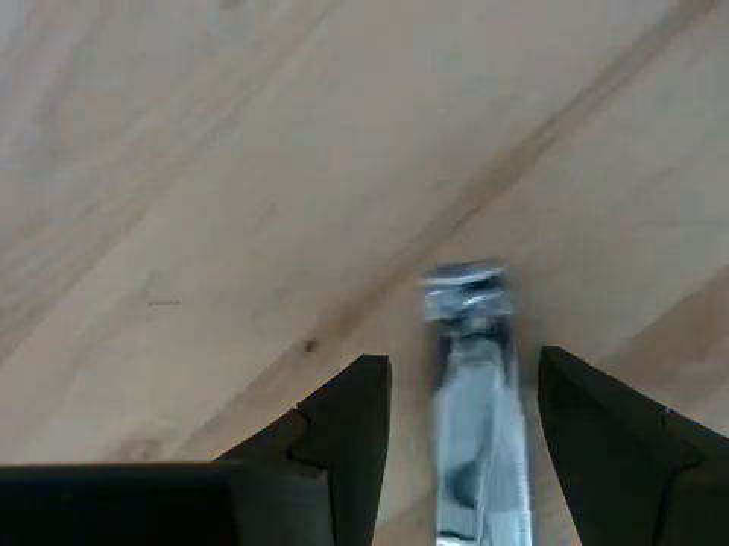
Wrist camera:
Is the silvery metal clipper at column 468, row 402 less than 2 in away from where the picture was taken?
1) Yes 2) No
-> 2)
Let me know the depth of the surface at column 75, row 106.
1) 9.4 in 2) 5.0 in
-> 2)
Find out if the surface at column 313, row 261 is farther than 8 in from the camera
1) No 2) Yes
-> 1)
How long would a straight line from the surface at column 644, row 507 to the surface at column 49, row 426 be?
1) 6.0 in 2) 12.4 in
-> 1)
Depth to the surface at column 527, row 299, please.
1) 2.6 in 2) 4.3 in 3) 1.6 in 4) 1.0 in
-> 2)
